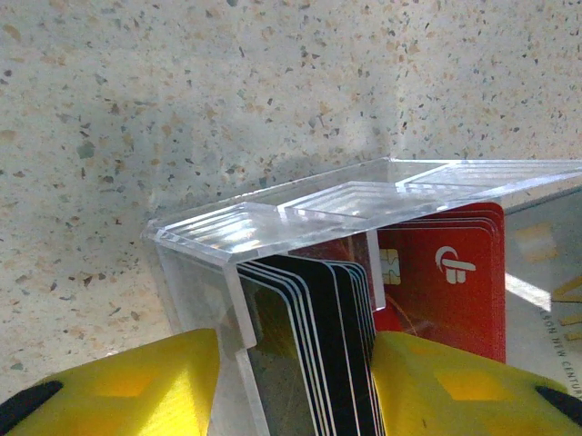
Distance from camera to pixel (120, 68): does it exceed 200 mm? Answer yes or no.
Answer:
No
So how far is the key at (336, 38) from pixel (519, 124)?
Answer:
I don't see a key.
